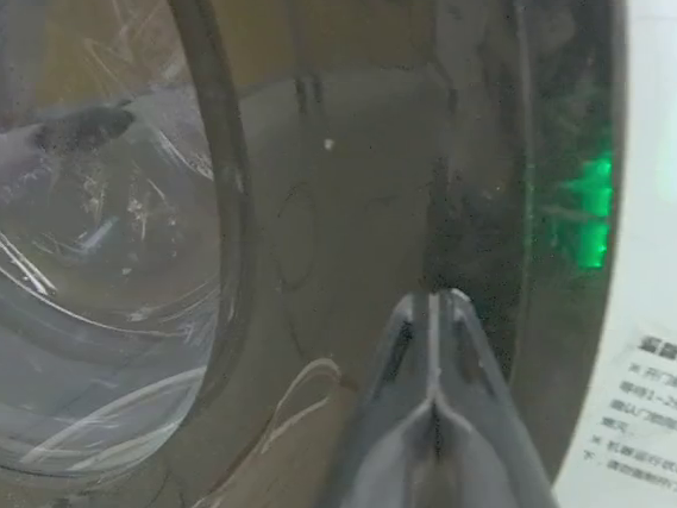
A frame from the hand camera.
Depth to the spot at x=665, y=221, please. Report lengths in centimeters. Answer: Depth: 12.1 centimeters.
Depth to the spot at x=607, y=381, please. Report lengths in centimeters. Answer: Depth: 14.1 centimeters.
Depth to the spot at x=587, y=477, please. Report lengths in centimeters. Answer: Depth: 15.5 centimeters.
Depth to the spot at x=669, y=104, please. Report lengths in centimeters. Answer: Depth: 11.2 centimeters.
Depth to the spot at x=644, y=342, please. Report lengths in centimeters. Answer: Depth: 13.4 centimeters.
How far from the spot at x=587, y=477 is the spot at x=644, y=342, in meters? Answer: They're about 0.047 meters apart.
